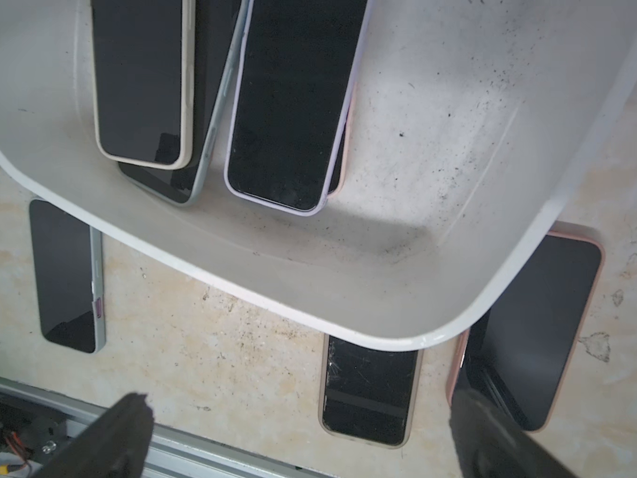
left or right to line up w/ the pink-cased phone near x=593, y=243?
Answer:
right
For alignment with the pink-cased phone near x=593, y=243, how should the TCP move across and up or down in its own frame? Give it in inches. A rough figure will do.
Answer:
right 8, down 1
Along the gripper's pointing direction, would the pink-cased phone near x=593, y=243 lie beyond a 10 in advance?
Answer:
no
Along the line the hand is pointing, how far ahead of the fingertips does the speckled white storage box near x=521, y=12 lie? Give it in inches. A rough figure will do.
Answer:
7
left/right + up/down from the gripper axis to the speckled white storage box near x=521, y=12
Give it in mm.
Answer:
right 134, up 104
